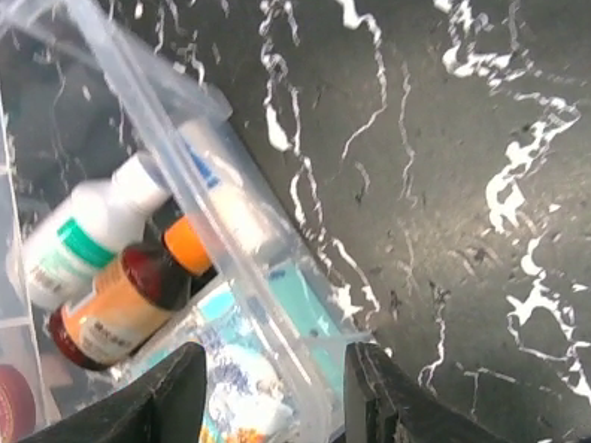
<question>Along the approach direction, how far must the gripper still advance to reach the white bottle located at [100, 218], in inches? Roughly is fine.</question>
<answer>5 in.</answer>
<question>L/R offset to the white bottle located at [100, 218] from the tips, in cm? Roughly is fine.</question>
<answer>Best guess: 9 cm to the left.</answer>
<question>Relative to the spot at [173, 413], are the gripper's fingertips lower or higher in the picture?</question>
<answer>In the picture, the gripper's fingertips appear higher than the spot at [173, 413].</answer>
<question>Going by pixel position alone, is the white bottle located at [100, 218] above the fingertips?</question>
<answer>Yes.</answer>
